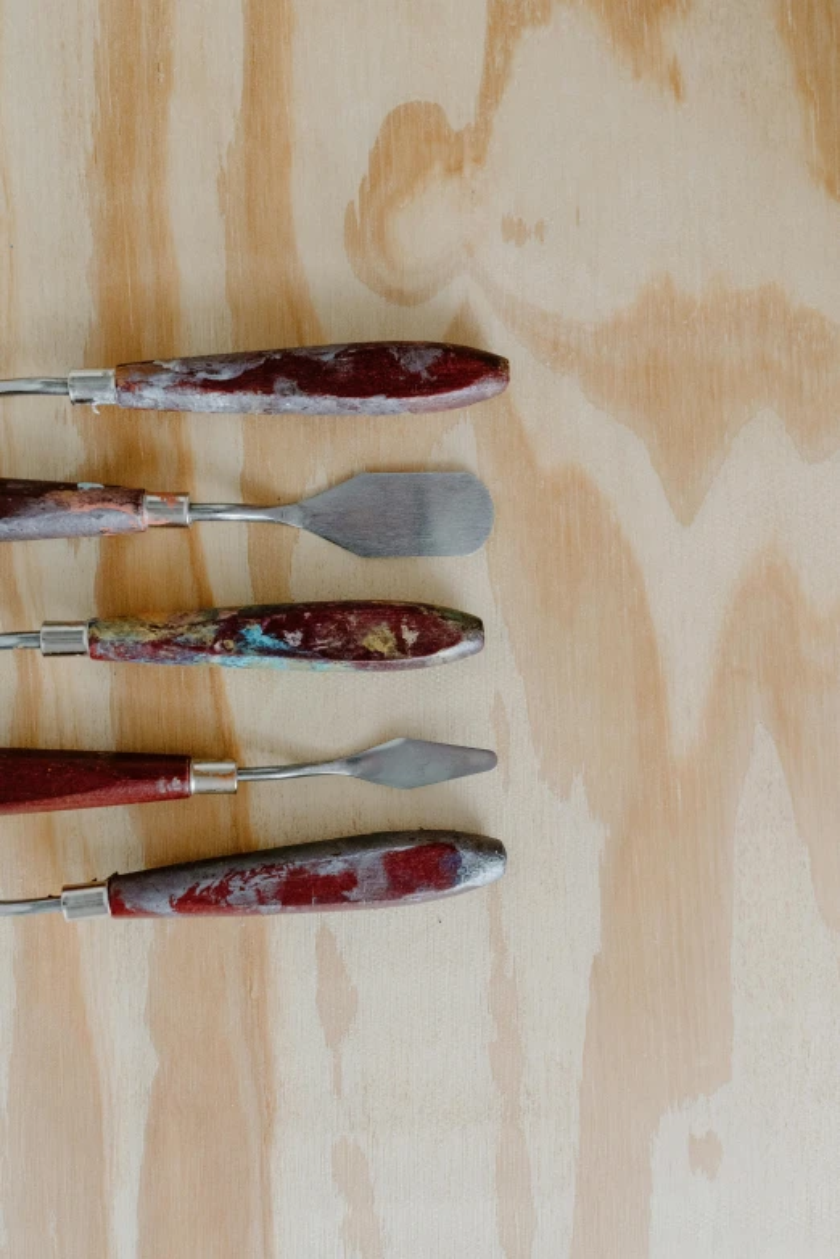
- What's the physical length of the wooden handle with teal paint seen at (295, 635), in millimetres? Return JSON.
- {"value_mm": 108}
- Looking at the picture, what's the actual width of the tapered steel blade seen at (399, 513), in millimetres? Return JSON.
- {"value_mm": 23}
- Is the breadth of the chipped red paint on handle seen at (314, 877) smaller than 30mm? Return JSON.
- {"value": true}
- Check the length of the tapered steel blade seen at (399, 513). (Unit: millimetres) Return JSON.
- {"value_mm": 61}
- The wooden handle with teal paint seen at (295, 635) — how wide is it in reality, in millimetres? Return JSON.
- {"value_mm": 18}
- What's the camera's distance to the narrow metal shaft seen at (243, 513), in millimetres? Return JSON.
- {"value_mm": 485}
- To grasp the narrow metal shaft seen at (243, 513), what opening width is needed, in millimetres? Return JSON.
- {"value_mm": 5}
- Estimate, in the real 3D scene, the distance from the narrow metal shaft seen at (243, 513) to the wooden handle with teal paint seen at (295, 635). (Unit: millimetres) Return JSON.
- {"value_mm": 41}
